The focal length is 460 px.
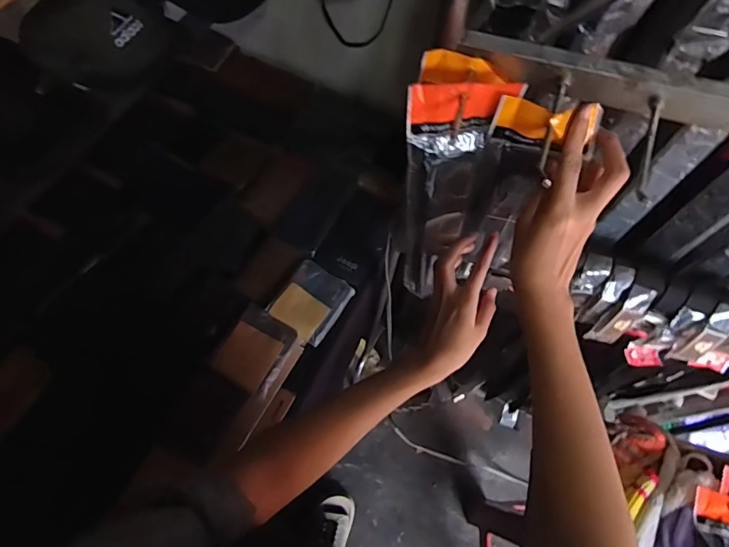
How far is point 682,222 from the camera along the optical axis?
56.1cm

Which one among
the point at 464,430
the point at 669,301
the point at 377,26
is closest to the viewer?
the point at 669,301

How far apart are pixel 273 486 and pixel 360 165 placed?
0.64 m

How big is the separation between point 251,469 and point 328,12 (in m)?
0.80

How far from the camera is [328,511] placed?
1.20 metres

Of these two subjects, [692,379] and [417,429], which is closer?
[692,379]

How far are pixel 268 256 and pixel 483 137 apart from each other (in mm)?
506

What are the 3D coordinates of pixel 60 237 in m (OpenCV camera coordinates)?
(-0.521, -0.062, 0.790)

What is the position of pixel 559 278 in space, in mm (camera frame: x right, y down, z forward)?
(161, 4, 381)

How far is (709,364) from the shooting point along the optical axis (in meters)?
0.64

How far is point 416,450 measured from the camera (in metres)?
1.32

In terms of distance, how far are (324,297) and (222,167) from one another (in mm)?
311

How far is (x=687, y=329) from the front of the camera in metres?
0.60

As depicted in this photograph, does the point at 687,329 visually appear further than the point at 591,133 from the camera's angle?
Yes

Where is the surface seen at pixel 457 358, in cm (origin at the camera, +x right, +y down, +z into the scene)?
(9.9, 9.0, 49.0)

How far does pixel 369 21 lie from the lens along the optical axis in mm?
845

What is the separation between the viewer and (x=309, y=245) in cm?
83.0

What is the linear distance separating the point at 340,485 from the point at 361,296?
68.5cm

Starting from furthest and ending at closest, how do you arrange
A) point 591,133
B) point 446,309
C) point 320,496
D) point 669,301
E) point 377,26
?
point 320,496, point 377,26, point 669,301, point 446,309, point 591,133

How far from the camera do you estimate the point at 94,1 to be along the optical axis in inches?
25.92

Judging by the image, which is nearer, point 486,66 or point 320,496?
point 486,66

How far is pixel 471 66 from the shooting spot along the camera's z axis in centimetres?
36.0

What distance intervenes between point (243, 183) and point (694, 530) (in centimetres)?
85.8
